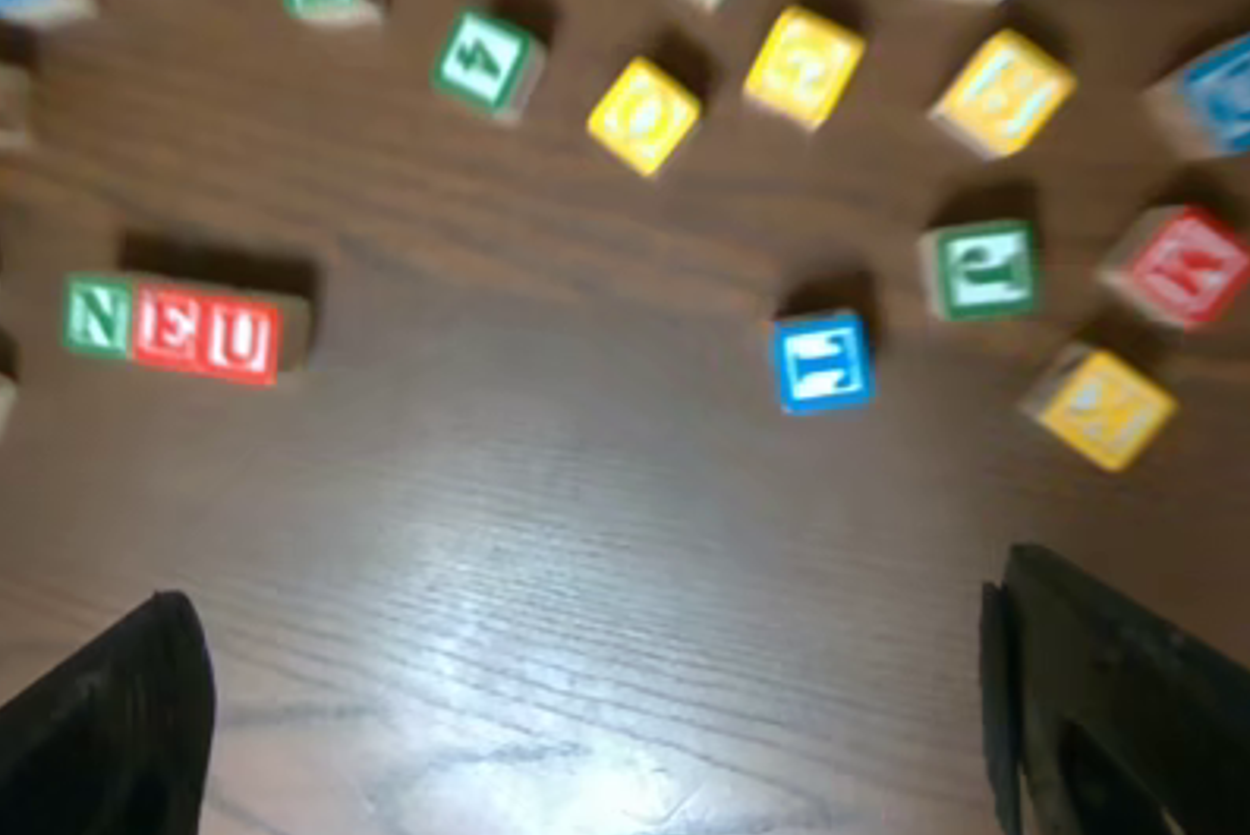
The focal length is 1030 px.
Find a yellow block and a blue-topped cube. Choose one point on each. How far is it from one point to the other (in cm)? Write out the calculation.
Yellow block: at (647, 115), depth: about 35.9 cm
Blue-topped cube: at (820, 360), depth: about 35.3 cm
Gap in the image plane: about 10.4 cm
Depth gap = 35.9 - 35.3 = 0.6 cm
Straight-line distance = sqrt(gap in the image plane^2 + depth gap^2) = sqrt(10.4^2 + 0.6^2) = 10.4 cm
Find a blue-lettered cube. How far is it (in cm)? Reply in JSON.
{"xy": [1242, 96], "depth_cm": 32.4}
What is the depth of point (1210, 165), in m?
0.354
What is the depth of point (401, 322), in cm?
41.0
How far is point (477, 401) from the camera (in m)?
0.407
